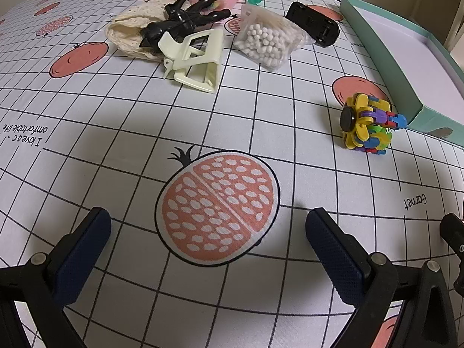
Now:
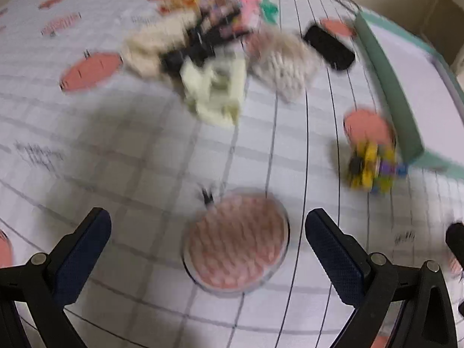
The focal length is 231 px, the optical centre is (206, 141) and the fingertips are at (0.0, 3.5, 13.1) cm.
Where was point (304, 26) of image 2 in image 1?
[287, 9]
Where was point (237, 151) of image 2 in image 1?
[218, 116]
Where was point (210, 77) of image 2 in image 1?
[190, 49]
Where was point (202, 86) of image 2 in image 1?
[180, 56]
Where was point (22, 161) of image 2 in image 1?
[8, 141]
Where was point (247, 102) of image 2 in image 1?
[229, 73]
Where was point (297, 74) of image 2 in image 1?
[277, 41]
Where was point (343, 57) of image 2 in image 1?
[327, 30]
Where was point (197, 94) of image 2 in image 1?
[175, 63]
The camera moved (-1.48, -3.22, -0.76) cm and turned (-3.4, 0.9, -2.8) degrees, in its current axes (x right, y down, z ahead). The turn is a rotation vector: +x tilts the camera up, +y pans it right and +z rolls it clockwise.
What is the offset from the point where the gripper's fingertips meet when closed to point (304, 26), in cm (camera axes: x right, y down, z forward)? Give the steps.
Match in image 1: (287, 9)
Lens distortion: too large to triangulate
Depth: about 25.9 cm
Right of the camera: about 13.0 cm
Down from the camera: about -15.4 cm
From the fingertips = (right, down, depth) - fingertips = (13.0, -15.4, 25.9) - (0.0, 3.5, 13.1) = (13.0, -18.9, 12.8) cm
Between the fingers? no
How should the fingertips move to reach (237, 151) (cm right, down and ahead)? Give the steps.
Match in image 1: (218, 116)
Lens distortion: small
Without the rotation = (218, 116) rotated by (3.4, -0.9, 2.8) degrees = (216, 103)
Disparity in y = 103 - 151 = -48 px
Pixels from centre = 103 - 141 = -38 px
Depth = (focal length * move down - pixels from centre * move ahead) / disparity = (231 * (-3.22) - (-38) * (-0.76)) / (-48) = (-743.82 - 28.88) / (-48) = -772.7 / (-48) = 16.1 cm
Right of the camera = (x - centre x) * depth / focal length = (237 - 206) * 16.1 / 231 = 2.2 cm
Down from the camera = (y - centre y) * depth / focal length = (151 - 141) * 16.1 / 231 = 0.7 cm
From the fingertips = (right, down, depth) - fingertips = (2.2, 0.7, 16.1) - (0.0, 3.5, 13.1) = (2.2, -2.8, 3.0) cm
Between the fingers? no
